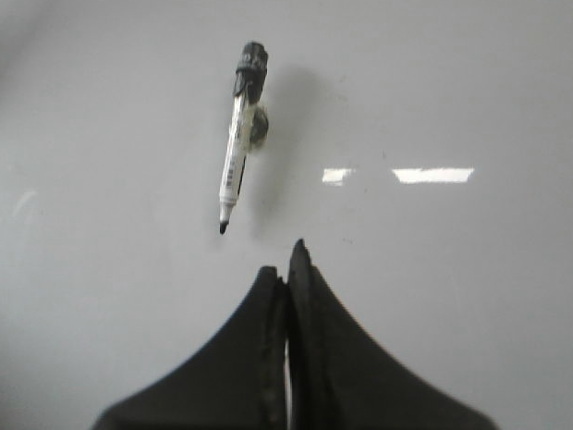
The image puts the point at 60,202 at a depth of 353 millimeters.
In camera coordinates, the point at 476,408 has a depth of 346 millimeters.
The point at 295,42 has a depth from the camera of 346 millimeters.
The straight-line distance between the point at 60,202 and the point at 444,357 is 315 millimeters.
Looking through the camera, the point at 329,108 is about 347 millimeters away.
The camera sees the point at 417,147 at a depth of 345 millimeters.
